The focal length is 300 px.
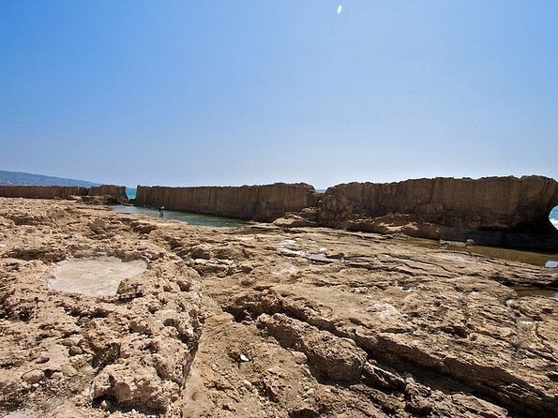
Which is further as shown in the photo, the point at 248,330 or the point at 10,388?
the point at 248,330

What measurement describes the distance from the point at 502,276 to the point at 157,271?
32.2 feet

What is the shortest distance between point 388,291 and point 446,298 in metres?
1.10

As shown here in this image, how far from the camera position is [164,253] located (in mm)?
6392

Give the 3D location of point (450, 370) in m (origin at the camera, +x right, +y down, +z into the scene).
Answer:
(2.31, 2.18, 3.95)

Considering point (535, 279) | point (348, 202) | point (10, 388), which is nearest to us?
point (10, 388)

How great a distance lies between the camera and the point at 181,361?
328 cm

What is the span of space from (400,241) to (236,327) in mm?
15332

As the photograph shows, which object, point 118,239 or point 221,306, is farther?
point 118,239

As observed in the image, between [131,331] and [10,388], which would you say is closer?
[10,388]

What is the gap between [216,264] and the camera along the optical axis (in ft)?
25.5

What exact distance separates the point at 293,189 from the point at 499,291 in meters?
24.2

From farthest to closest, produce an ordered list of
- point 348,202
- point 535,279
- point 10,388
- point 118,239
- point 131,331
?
point 348,202
point 535,279
point 118,239
point 131,331
point 10,388

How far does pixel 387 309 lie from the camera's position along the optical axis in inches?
208

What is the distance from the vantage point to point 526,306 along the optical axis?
599 centimetres

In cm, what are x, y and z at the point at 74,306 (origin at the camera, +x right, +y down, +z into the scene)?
(-244, 116, 361)

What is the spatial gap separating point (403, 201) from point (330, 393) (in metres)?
23.9

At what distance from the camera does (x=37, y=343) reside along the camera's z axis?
2944mm

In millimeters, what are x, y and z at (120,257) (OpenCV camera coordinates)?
(-2993, 917, 5684)

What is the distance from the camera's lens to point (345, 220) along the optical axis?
24739 mm

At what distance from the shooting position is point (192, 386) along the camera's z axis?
11.4 feet

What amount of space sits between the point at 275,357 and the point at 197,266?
13.3 ft

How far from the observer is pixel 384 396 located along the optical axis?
12.0ft
